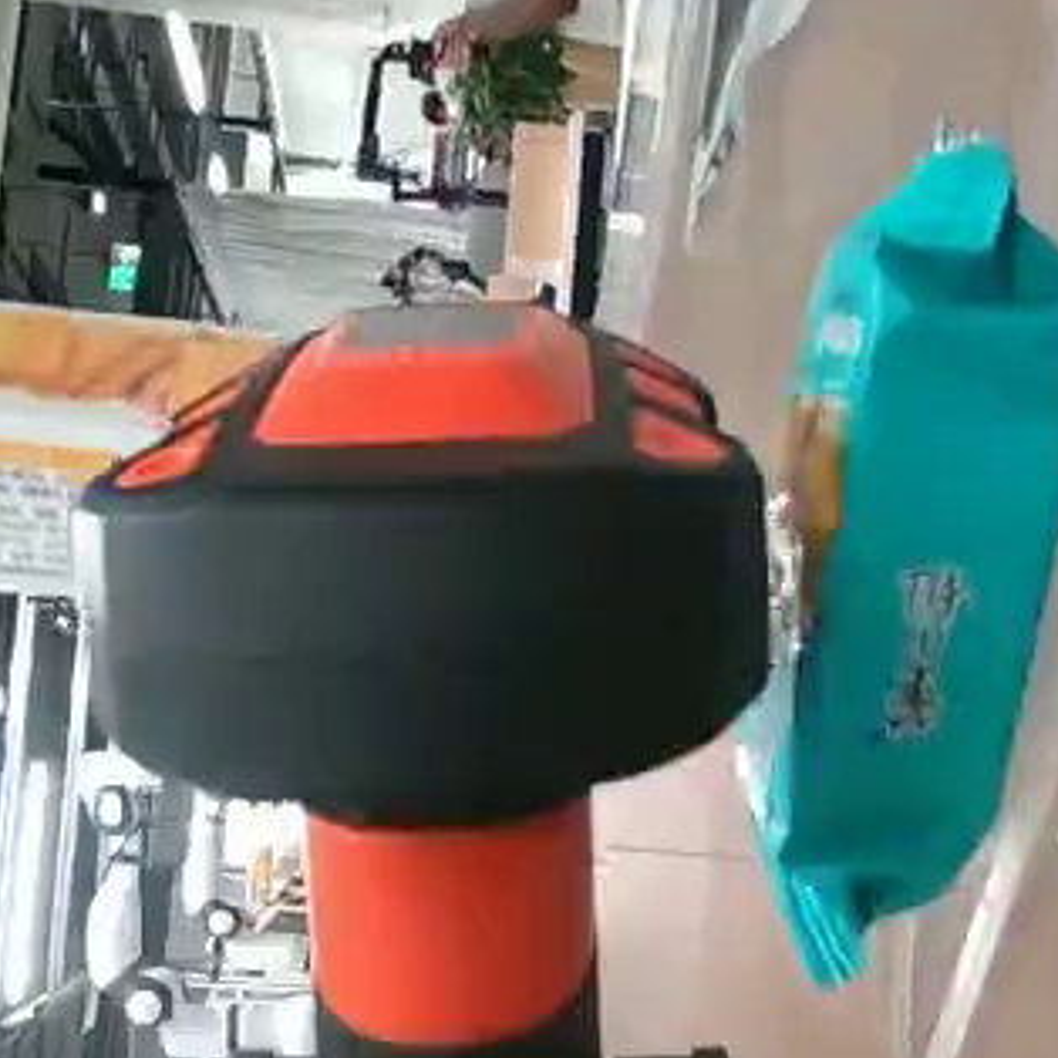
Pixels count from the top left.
breadth of the teal packet (centimetres): 3.7
the teal packet max extent (centimetres): 12.1
the barcode scanner at [459, 591] ↔ the teal packet at [931, 544] distance (centimetres): 11.2
the barcode scanner camera range (centimetres): 8.6
